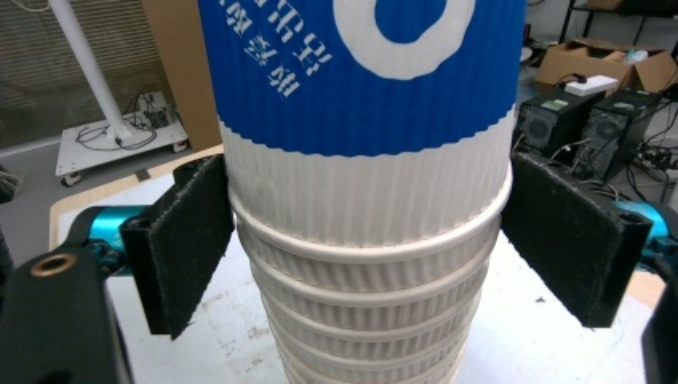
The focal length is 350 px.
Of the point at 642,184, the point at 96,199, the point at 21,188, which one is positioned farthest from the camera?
the point at 21,188

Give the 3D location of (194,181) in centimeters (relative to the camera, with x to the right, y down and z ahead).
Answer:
(-3.5, -0.2, 8.4)

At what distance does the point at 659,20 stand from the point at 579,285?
3.744m

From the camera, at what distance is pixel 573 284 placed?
0.078 metres

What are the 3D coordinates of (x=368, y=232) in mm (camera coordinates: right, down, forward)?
(5, 8, 64)

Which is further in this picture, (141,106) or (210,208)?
(141,106)

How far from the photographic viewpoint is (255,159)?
0.065 meters

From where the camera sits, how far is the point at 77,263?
6.6 cm

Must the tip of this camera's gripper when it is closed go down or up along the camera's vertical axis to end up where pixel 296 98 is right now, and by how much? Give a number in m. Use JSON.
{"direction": "up", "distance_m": 0.021}

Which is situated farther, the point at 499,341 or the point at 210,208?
the point at 499,341

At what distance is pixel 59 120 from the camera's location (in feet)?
6.930

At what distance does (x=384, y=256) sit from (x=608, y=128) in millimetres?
1833

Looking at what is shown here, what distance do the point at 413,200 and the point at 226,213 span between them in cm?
5.9

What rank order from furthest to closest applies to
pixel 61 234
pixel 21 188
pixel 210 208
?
pixel 21 188 → pixel 61 234 → pixel 210 208

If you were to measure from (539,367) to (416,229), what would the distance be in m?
0.326

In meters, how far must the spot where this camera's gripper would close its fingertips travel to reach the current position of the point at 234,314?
0.313

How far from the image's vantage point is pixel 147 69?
85.84 inches

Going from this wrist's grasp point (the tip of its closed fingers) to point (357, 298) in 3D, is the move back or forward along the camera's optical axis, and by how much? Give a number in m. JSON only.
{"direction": "back", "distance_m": 0.042}

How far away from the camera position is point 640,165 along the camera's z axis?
5.450ft

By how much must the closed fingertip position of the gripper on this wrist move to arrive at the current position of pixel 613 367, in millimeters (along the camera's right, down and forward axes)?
(230, 147, 189)

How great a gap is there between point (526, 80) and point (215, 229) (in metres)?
3.359

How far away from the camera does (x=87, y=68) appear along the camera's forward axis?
1756 mm

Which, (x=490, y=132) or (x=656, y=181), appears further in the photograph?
(x=656, y=181)

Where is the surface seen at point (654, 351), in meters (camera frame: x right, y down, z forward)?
(0.058, 0.029, 0.064)

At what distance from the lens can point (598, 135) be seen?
150.6 centimetres

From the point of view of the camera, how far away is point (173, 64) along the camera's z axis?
180.3 cm

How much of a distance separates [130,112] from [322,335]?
2.547 meters
